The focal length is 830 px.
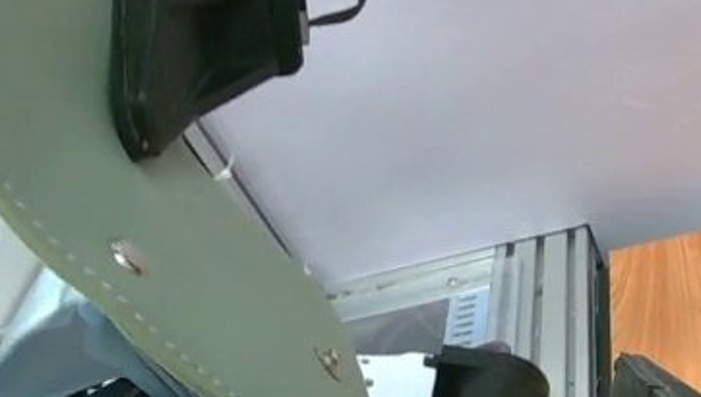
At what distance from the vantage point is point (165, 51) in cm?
17.2

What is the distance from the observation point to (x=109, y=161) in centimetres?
14.8

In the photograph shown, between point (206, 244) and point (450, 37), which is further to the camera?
point (450, 37)

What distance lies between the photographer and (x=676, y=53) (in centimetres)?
63.2

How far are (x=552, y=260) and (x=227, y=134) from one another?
1.028ft

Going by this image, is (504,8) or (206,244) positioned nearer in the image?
(206,244)

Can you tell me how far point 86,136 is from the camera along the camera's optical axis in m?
0.144

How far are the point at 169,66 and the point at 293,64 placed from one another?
6.4 cm

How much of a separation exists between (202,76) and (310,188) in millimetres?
590

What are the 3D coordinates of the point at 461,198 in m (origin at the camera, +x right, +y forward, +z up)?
(0.104, 0.762, -0.001)

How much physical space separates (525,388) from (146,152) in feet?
1.150

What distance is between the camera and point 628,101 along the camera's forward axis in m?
0.665

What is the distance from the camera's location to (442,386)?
46.2 cm

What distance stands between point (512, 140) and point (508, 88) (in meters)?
0.050

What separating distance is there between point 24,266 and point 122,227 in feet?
1.082

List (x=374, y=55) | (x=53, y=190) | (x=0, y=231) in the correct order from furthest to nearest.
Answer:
(x=374, y=55)
(x=0, y=231)
(x=53, y=190)

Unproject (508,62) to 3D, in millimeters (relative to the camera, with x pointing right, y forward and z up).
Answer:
(128, 669, 108)

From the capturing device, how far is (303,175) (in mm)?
782

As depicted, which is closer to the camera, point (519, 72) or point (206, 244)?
point (206, 244)

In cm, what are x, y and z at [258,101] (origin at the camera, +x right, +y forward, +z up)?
(-7.7, 74.2, 8.2)

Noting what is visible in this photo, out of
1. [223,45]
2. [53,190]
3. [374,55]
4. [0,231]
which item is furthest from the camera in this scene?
[374,55]

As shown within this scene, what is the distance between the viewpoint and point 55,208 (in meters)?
0.121

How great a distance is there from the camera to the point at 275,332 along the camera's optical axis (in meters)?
0.163
